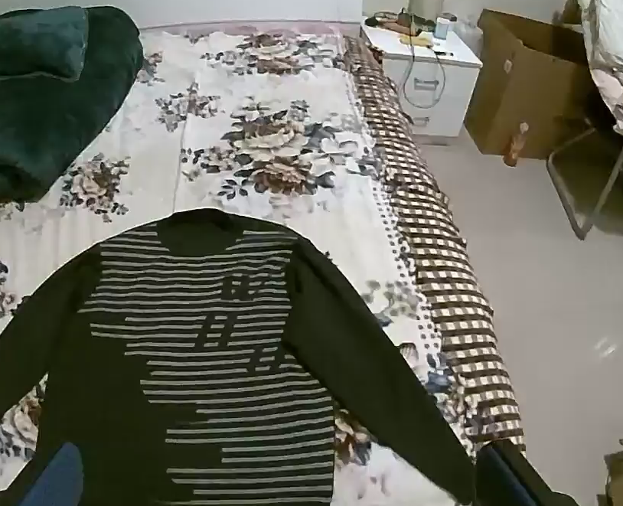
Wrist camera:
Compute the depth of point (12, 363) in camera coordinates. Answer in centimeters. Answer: It's 68.8 cm away.
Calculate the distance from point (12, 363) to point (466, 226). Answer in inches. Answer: About 60.4 in apart.
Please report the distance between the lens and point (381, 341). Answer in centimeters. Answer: Its depth is about 77.8 cm.
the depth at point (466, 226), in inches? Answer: Somewhere near 67.5 in.
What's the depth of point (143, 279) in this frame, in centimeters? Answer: I'd say 83.5 cm.
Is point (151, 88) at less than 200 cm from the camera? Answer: Yep
